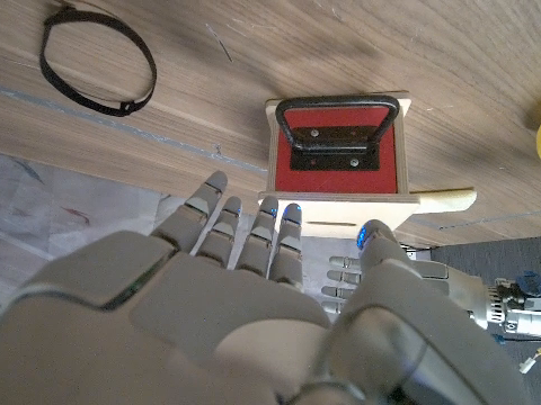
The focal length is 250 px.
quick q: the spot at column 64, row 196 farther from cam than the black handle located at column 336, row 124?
Yes
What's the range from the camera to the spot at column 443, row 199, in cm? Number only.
46.0
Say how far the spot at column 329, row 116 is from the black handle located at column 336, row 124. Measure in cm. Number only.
1.0
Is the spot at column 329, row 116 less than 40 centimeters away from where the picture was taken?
Yes
